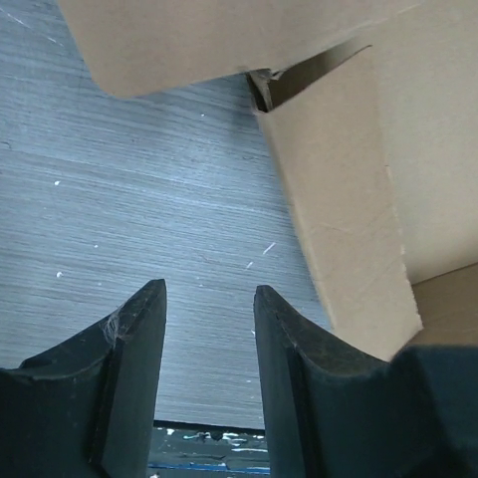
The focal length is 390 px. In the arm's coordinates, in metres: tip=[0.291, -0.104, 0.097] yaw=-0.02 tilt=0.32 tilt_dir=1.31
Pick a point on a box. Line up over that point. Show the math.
Box: at (397, 136)
Going straight down, the gripper lands at: (195, 188)
Offset right in the picture ≈ 0.109 m
Offset up in the picture ≈ 0.031 m
Picture right, in the arm's axes = (cos(yaw), sin(yaw)) = (cos(-0.02), sin(-0.02)) = (1.000, -0.020)
Picture up, in the arm's axes = (-sin(yaw), cos(yaw)) = (0.020, 1.000)
Move = offset right × picture right + offset up × picture up = 0.109 × (1.000, -0.020) + 0.031 × (0.020, 1.000) = (0.110, 0.029) m
Target = tip + move = (0.291, -0.104) + (0.110, 0.029) = (0.401, -0.075) m
Distance to move = √(0.110² + 0.029²) = 0.114 m
Lined up already (within 0.02 m)? 0.114 ≥ 0.02, so no
